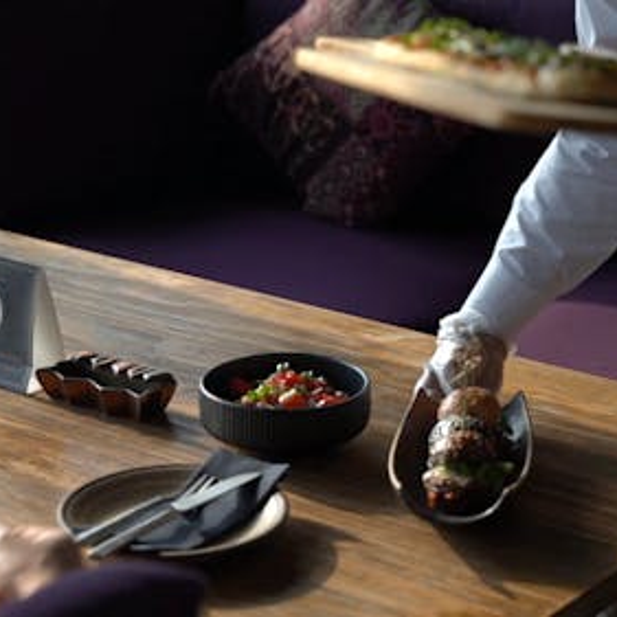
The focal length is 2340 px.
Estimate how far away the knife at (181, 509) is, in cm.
219.9
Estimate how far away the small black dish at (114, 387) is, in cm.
249.4
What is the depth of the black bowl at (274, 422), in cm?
235.2
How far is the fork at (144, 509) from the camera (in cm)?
220.6
